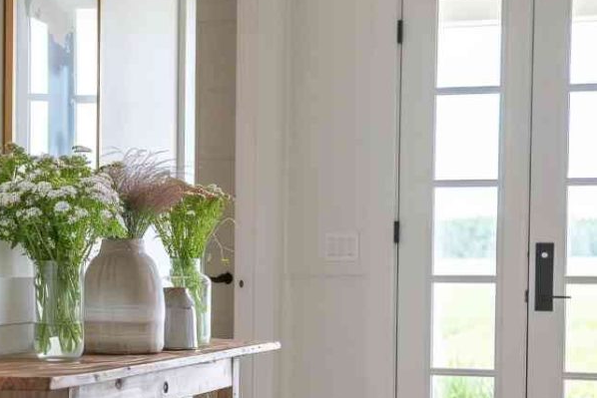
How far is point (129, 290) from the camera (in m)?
2.781
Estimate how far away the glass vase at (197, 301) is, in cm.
316.8
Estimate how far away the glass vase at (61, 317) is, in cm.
260.7
